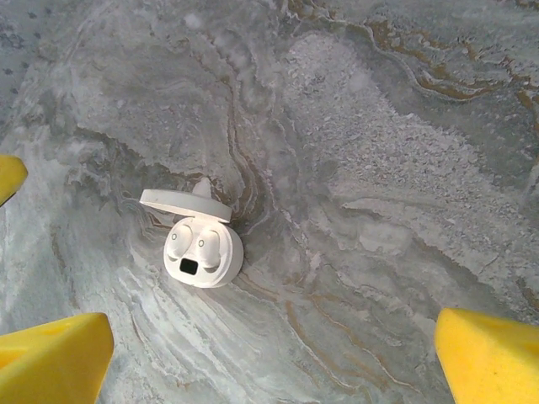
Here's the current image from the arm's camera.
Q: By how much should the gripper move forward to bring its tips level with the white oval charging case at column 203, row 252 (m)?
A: 0.089 metres.
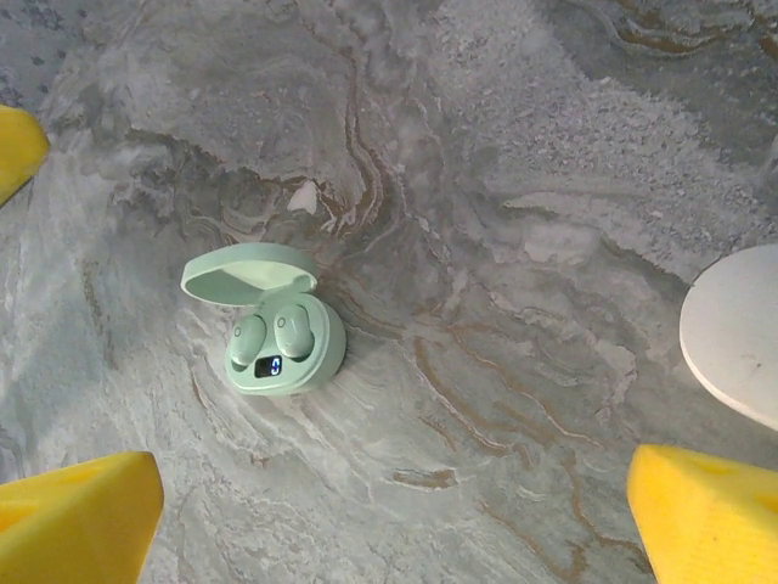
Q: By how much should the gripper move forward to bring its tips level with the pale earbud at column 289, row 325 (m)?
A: 0.094 metres.
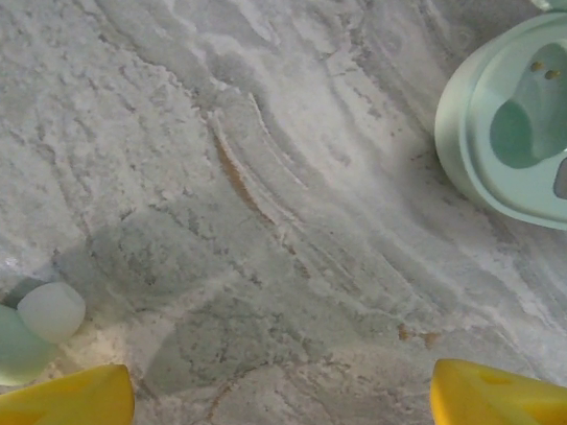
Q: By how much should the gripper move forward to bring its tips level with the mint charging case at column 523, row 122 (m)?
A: 0.010 metres.
